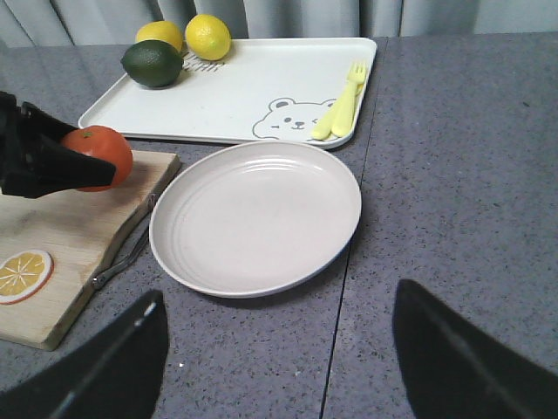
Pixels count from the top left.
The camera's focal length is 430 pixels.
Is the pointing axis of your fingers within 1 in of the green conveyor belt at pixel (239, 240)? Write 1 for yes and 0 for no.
No green conveyor belt visible
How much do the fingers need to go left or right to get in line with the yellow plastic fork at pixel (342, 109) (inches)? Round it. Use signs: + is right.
3
